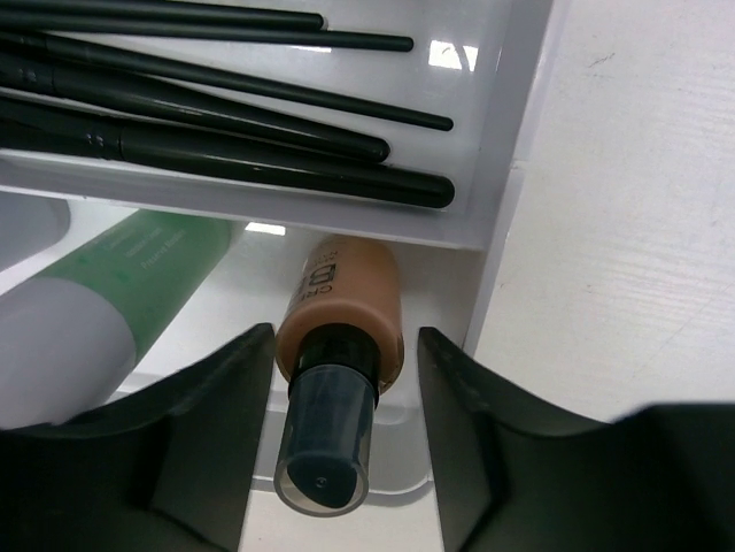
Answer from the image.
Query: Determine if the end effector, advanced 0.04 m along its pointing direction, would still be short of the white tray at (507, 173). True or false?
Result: false
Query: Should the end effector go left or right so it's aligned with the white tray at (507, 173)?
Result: right
